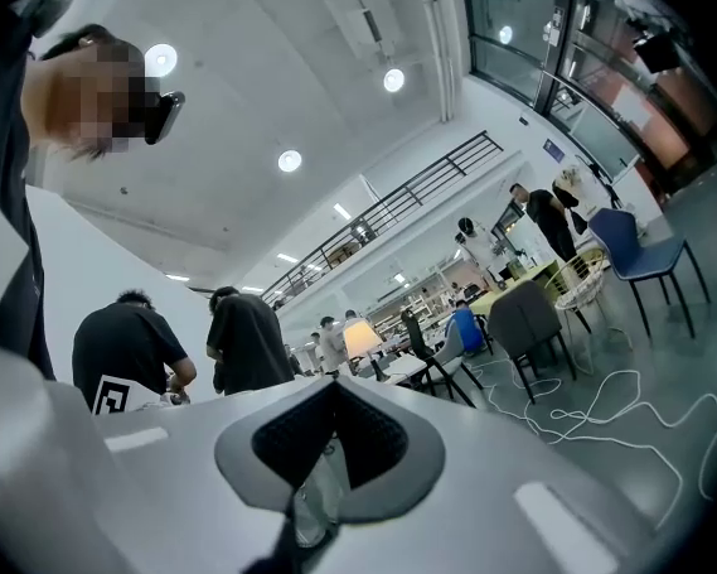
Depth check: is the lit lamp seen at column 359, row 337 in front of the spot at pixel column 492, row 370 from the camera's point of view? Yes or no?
Yes.

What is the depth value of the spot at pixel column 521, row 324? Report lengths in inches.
36.4 inches.

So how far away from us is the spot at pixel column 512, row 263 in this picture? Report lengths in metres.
1.580 metres.

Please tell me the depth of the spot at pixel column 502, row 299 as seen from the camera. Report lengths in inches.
38.2 inches.

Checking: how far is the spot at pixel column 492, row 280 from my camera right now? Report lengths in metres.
1.672 metres.

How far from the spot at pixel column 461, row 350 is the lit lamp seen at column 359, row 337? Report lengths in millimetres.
1032 millimetres.

